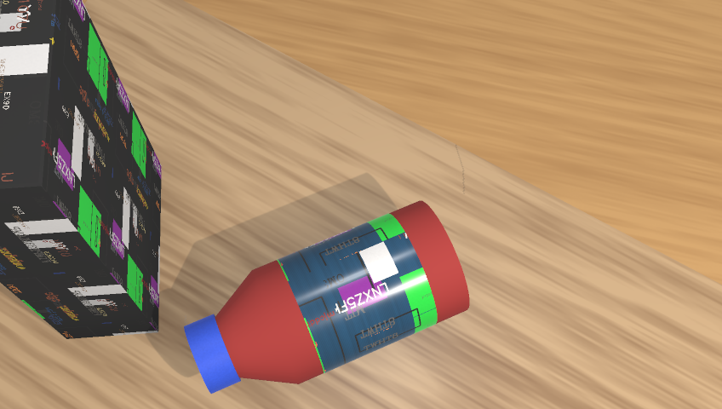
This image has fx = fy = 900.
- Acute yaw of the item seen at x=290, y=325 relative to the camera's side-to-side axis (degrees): 24
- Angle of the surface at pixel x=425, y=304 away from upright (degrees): 36
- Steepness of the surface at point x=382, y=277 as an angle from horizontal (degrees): 14
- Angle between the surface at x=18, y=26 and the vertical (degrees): 90
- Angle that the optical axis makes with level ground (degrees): 66
